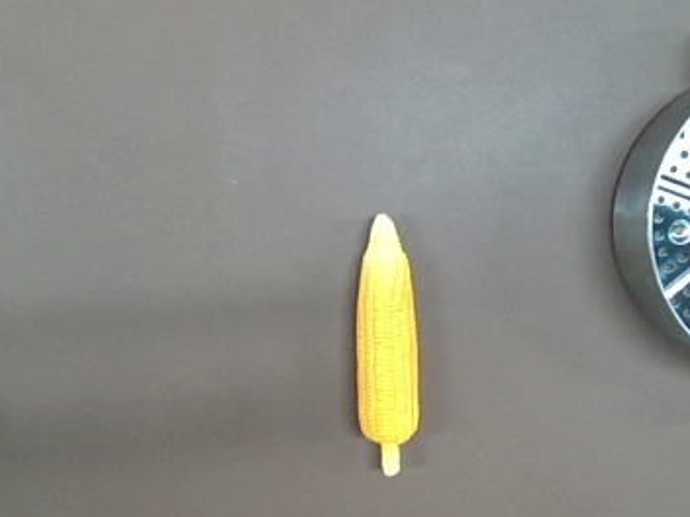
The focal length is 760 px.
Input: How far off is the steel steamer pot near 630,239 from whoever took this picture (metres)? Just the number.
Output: 0.583
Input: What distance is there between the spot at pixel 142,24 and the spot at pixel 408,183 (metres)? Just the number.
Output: 0.246
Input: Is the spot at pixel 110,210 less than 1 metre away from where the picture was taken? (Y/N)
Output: Y.
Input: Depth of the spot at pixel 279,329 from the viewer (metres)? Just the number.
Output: 0.633
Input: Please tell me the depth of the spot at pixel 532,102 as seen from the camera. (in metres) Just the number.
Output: 0.611
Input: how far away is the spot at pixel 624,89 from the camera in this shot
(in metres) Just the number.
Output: 0.608
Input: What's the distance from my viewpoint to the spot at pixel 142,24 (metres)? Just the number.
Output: 0.611
